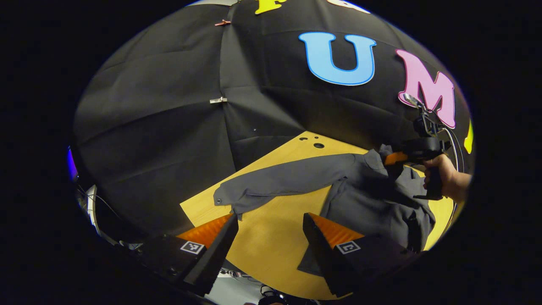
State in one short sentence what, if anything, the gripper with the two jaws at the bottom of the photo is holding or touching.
The gripper's open jaws are not holding anything, though the tip of the left one is near or touching the end of a dark sleeve.

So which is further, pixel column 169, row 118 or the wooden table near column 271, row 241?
pixel column 169, row 118

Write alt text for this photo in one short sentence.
A wrist-camera view of an open gripper over a dark garment on a yellowish table, with colourful letters on a black backdrop.

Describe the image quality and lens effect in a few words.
Fisheye view with dark, black edges.

